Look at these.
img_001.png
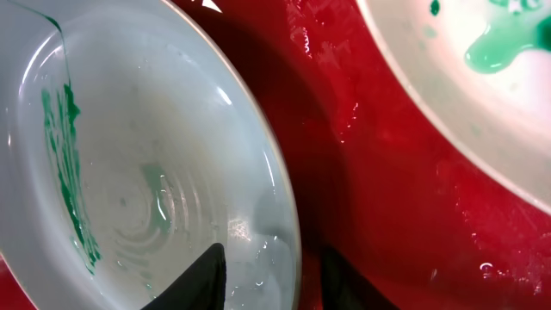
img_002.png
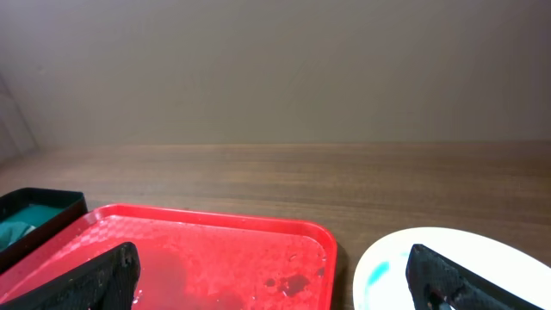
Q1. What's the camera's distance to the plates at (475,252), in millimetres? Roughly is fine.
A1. Estimated at 282 millimetres.

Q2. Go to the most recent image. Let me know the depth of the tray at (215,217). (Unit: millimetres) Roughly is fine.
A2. Estimated at 403 millimetres.

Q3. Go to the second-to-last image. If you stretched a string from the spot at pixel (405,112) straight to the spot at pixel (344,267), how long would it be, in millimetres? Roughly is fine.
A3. ~47 millimetres

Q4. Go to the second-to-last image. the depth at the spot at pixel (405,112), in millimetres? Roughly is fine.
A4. Estimated at 81 millimetres.

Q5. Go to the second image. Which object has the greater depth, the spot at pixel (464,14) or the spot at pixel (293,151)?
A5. The farther one is the spot at pixel (293,151).

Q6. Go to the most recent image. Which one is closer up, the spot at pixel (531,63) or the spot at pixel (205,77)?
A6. The spot at pixel (531,63) is closer to the camera.

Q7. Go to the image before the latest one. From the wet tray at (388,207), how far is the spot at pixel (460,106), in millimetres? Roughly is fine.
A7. Just about 38 millimetres.

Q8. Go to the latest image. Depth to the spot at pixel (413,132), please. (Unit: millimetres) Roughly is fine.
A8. Roughly 564 millimetres.

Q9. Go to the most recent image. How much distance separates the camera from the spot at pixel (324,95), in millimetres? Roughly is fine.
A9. I'd estimate 576 millimetres.

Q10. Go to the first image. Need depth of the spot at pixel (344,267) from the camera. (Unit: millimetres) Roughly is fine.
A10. The camera is 74 millimetres from the spot at pixel (344,267).

